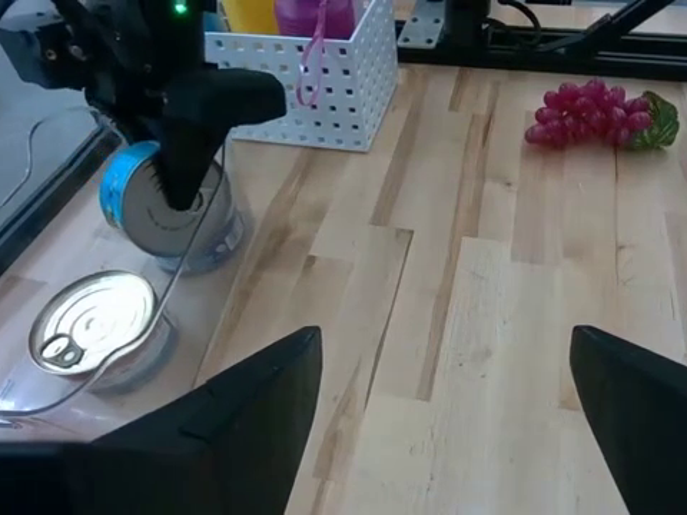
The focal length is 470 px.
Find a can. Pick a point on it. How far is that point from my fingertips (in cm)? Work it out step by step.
Where the fingertips would meet: pixel (450, 342), depth ≈ 11.0 cm
Can: pixel (96, 322), depth ≈ 32.9 cm
Forward = object depth - fingertip depth = 32.9 - 11.0 = 21.9 cm
Right of the fingertips ≈ -23.3 cm
Down from the fingertips ≈ 2.5 cm
Total distance = √(forward² + right² + down²) = √(21.9² + (-23.3)² + 2.5²) = 32.1 cm
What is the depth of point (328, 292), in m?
0.388
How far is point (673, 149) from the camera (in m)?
0.473
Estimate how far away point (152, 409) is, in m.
0.333
